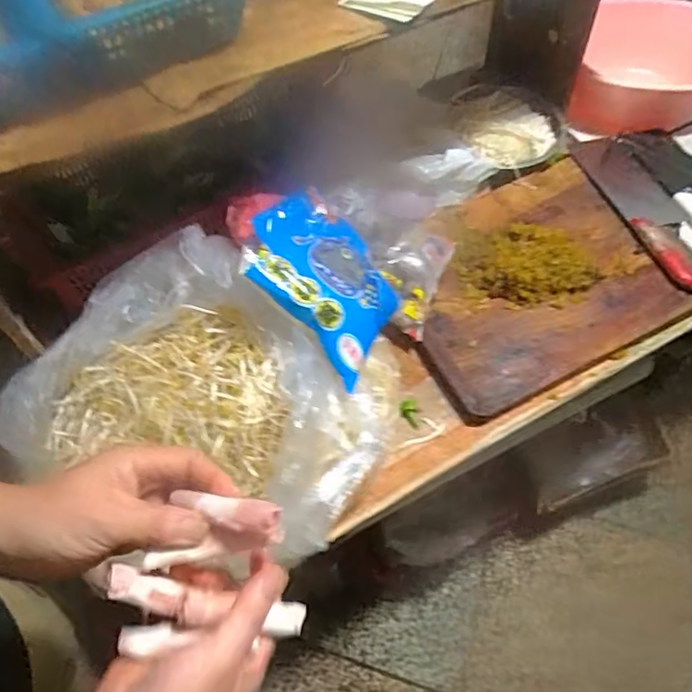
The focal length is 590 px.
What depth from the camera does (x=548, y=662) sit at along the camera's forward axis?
1.271m

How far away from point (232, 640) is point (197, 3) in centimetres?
53.2

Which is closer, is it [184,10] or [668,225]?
[184,10]

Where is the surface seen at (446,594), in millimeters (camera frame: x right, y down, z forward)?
(222, 550, 1315)

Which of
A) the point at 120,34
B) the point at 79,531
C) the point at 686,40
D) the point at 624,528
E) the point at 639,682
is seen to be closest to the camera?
the point at 79,531

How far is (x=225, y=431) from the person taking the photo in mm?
660

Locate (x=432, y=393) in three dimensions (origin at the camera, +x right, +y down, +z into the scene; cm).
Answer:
(11.0, 6.1, 76.0)

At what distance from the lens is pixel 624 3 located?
997mm

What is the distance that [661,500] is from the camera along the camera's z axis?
142.7 cm

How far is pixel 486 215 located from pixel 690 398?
3.191ft

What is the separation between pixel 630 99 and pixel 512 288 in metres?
0.364

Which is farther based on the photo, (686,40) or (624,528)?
(624,528)

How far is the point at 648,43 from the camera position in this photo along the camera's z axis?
3.332 ft

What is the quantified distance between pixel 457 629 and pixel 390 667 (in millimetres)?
163

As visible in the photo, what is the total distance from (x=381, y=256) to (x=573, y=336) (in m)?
0.268

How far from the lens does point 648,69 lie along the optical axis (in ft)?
3.293

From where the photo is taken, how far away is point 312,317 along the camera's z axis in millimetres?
637

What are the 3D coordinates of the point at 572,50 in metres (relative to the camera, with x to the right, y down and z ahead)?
(0.357, -0.467, 0.939)

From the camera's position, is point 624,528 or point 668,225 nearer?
point 668,225

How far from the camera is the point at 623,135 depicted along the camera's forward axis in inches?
37.14

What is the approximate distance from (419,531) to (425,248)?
1.992 ft

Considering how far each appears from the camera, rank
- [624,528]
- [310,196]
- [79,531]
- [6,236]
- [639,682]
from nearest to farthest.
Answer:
[79,531] < [310,196] < [6,236] < [639,682] < [624,528]

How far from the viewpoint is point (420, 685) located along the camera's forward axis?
4.064ft
